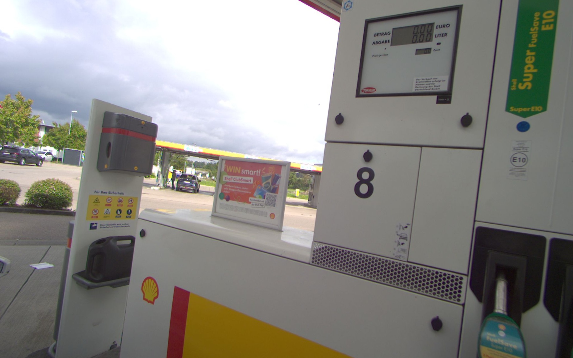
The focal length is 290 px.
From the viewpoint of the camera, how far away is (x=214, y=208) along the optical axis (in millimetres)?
16317

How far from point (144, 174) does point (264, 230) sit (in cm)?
958

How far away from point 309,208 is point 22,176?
20464 mm

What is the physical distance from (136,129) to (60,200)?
26.5 feet

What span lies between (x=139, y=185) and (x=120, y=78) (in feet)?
2.41

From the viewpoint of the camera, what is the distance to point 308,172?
94.7 feet

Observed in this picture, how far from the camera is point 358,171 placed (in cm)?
2678

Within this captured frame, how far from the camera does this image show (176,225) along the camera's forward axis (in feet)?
28.4

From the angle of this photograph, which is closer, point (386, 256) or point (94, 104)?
point (94, 104)

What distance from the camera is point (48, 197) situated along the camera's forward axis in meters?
7.91

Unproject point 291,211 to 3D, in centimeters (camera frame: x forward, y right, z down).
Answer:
(2225, 30, 175)

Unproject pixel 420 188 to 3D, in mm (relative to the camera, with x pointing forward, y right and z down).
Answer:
(26717, 12048, 125)

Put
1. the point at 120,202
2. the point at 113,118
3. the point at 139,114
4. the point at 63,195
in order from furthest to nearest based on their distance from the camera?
1. the point at 120,202
2. the point at 63,195
3. the point at 139,114
4. the point at 113,118

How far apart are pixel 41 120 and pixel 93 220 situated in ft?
122

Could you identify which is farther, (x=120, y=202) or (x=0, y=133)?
(x=0, y=133)

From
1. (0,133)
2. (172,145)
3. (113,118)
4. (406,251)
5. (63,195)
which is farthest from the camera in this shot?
(0,133)

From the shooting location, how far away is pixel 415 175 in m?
24.1

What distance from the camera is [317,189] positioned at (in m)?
29.0

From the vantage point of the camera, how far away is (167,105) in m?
2.05

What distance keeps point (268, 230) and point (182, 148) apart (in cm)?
1491

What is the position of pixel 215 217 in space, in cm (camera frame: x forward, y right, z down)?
(1303, -319, 132)

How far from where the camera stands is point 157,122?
80.6 inches

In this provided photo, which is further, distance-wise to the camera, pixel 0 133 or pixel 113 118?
pixel 0 133
